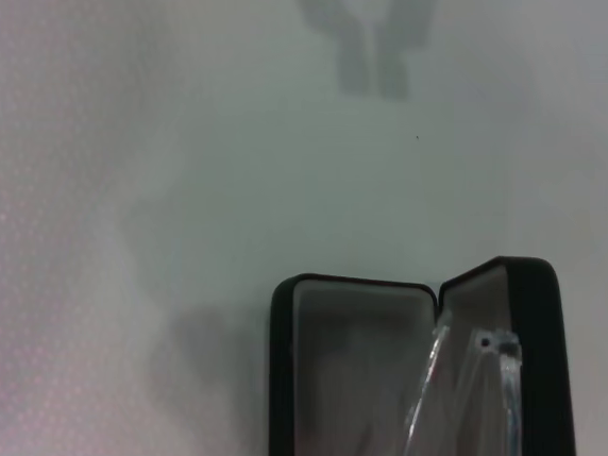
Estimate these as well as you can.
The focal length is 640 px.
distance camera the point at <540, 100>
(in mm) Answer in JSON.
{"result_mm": 332}
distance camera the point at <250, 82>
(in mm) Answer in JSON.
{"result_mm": 255}
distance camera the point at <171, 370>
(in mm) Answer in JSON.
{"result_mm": 219}
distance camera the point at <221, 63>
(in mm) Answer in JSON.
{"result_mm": 251}
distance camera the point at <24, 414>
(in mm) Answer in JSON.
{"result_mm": 198}
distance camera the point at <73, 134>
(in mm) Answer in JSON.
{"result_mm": 220}
